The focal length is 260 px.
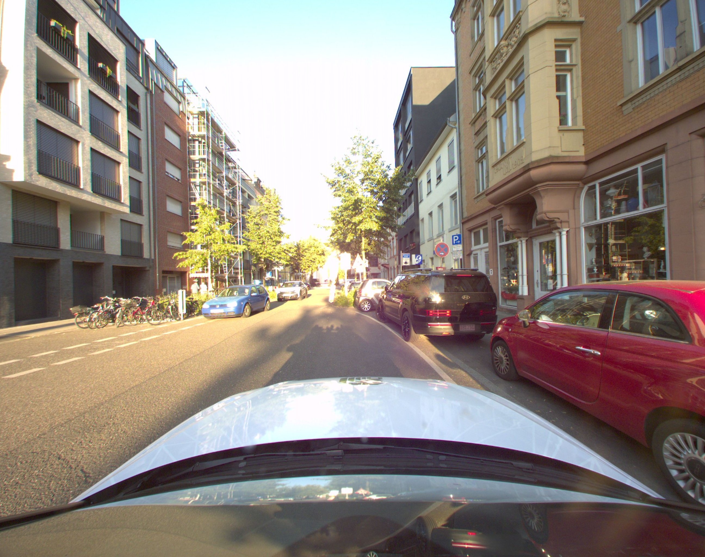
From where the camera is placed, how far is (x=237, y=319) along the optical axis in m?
10.8

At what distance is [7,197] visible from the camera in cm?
1066

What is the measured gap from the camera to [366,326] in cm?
827

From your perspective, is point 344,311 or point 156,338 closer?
point 156,338

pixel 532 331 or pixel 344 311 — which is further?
pixel 344 311

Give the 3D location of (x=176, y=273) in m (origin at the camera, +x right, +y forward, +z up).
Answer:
(-15.44, 22.58, 0.30)

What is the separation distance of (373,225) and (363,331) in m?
10.1

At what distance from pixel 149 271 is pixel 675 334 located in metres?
23.5

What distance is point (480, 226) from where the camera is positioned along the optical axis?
42.1 feet

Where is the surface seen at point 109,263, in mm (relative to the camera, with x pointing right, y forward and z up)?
(-14230, 15151, 736)

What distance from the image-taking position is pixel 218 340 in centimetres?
689

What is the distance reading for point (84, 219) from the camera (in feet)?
48.9

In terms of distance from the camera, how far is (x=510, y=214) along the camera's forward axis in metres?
9.03

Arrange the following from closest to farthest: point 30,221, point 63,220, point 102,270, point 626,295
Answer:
point 626,295 < point 30,221 < point 63,220 < point 102,270

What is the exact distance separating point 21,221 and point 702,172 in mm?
21578

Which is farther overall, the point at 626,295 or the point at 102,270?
the point at 102,270

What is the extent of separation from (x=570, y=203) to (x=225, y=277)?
30.5m

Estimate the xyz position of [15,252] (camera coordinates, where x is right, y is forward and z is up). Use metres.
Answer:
(-14.07, 10.87, 1.01)

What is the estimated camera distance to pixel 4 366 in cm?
548

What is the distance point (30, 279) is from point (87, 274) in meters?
2.55

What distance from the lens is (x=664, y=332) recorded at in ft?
6.59

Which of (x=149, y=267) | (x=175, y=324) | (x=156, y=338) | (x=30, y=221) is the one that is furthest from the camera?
(x=149, y=267)

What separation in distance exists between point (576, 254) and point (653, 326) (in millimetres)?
6527
